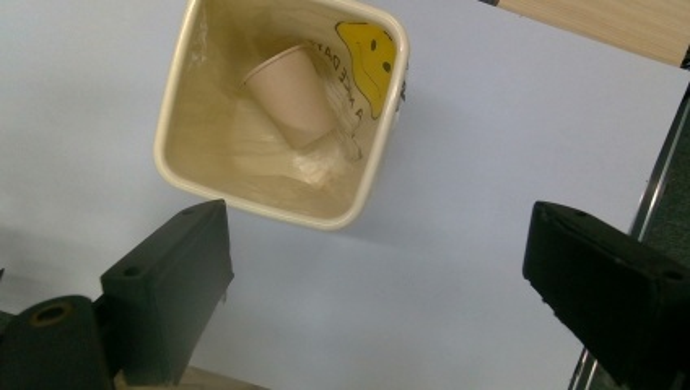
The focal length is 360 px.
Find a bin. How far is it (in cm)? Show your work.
Location: (269, 195)
Opposite edges: (169, 73), (390, 128)
Apparent size = sqrt((390 - 169)**2 + (128 - 73)**2) = 228 px
Real size ~ 16.0 cm
Depth = focal length * real size / apparent size = 360 * 16.0 / 228 = 25.3 cm
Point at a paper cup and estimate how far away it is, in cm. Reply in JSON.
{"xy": [290, 91], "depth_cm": 32.1}
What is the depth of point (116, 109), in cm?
38.6
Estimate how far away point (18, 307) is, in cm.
40.9
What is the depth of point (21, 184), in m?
0.39
